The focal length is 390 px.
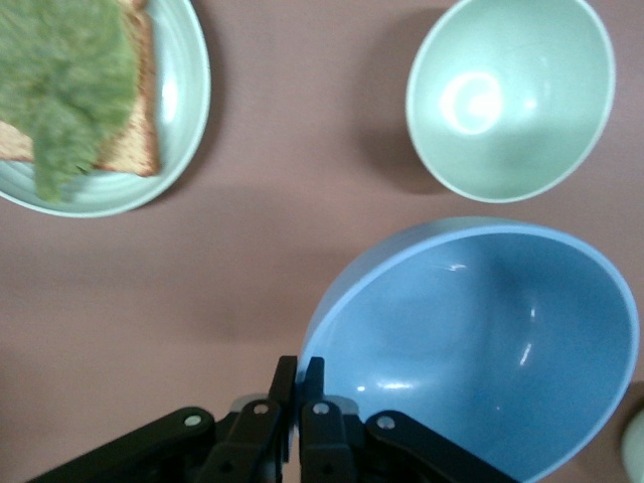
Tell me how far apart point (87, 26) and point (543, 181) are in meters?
0.322

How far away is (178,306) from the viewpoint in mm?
338

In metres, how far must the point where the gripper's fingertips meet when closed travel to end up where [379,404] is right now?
0.053

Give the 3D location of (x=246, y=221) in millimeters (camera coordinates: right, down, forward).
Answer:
(-65, -20, 320)

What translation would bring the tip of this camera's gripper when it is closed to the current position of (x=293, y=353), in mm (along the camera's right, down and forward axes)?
(-19, 37, 193)

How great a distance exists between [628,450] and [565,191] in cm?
27.4

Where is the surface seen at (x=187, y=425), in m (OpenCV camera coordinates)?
(-0.038, 0.050, 0.108)

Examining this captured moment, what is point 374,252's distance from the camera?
14.6cm

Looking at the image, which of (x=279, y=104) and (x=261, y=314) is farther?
(x=261, y=314)

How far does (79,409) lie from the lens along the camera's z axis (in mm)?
364

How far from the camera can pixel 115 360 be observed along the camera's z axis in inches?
13.85

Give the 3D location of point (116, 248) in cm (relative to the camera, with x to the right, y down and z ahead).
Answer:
(-17.3, 0.2, 32.1)

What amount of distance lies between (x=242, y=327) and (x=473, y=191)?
0.222m

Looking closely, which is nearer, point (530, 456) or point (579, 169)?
point (530, 456)

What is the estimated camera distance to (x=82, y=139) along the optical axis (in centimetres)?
25.5

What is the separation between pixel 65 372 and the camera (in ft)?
1.158

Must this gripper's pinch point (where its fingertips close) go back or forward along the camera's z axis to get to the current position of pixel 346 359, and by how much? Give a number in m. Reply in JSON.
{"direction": "forward", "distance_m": 0.026}

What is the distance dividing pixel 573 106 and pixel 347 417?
268 mm

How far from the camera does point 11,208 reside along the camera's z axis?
1.009 feet

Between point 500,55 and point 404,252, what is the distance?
0.231 m

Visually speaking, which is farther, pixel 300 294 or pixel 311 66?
pixel 300 294

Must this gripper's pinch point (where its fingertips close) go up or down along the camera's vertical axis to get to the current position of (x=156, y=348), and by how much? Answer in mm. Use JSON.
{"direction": "down", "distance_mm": 30}

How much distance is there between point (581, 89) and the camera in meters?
0.263

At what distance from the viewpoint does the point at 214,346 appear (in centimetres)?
35.1

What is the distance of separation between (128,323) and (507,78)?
14.46 inches

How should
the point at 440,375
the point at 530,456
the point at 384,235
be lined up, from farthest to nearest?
1. the point at 384,235
2. the point at 440,375
3. the point at 530,456

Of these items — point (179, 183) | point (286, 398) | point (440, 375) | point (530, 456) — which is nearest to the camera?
point (286, 398)
